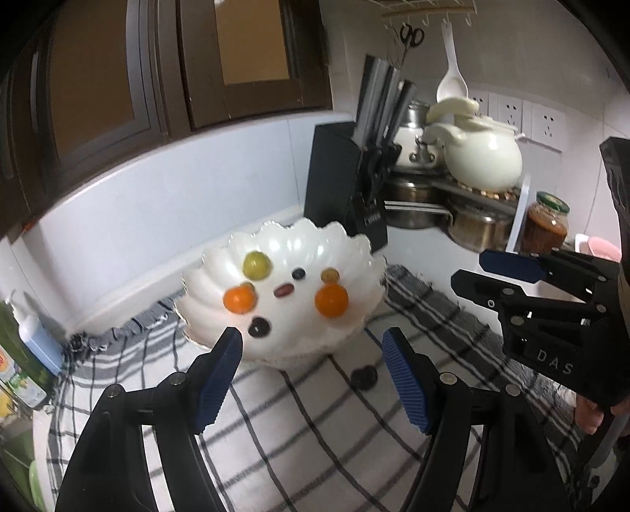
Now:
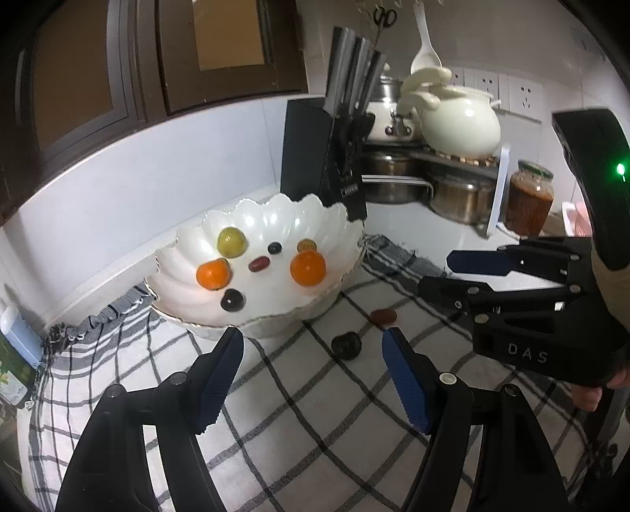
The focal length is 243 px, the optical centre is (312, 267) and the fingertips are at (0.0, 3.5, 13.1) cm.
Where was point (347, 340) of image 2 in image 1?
[365, 372]
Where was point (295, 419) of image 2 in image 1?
[315, 441]
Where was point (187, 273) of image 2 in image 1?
[213, 296]
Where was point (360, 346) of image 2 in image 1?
[376, 378]
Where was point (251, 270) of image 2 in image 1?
[276, 296]
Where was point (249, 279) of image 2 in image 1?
[274, 306]
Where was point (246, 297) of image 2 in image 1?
[272, 324]
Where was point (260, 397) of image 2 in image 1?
[284, 419]
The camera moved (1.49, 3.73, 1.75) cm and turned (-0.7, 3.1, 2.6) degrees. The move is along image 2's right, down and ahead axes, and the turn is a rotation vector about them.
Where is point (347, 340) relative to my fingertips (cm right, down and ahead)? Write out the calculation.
In image 1: (365, 372)
Lens distortion: too large to triangulate
Depth by eye ~ 21.8 cm
Right of the camera ~ 3.3 cm
Down from the camera ~ 6.7 cm
Offset = (right, down, depth) - fingertips = (3.3, 6.7, 21.8) - (0.0, 3.5, 13.1) = (3.3, 3.2, 8.7) cm
If I closed now, would that point be between the fingertips? no
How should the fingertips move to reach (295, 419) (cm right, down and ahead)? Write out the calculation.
In image 1: (315, 441)
Lens distortion: too large to triangulate
Depth by eye ~ 17.9 cm
Right of the camera ~ -1.4 cm
Down from the camera ~ 13.0 cm
Offset = (right, down, depth) - fingertips = (-1.4, 13.0, 17.9) - (0.0, 3.5, 13.1) = (-1.4, 9.5, 4.8) cm
If I closed now, would that point be between the fingertips? no
